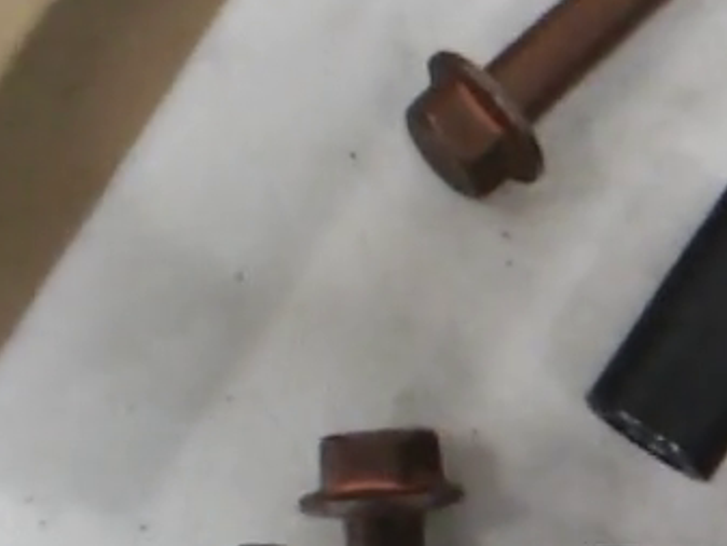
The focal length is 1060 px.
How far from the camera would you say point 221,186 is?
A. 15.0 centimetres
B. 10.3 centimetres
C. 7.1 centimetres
A
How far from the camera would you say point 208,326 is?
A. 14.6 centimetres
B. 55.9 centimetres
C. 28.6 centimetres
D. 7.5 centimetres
A
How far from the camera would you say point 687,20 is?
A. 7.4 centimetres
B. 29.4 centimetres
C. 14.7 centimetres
C
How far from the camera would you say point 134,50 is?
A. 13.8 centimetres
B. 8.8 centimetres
A
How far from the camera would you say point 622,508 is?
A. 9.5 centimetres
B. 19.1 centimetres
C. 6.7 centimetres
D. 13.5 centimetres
D
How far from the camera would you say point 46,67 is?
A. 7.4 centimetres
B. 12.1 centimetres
B
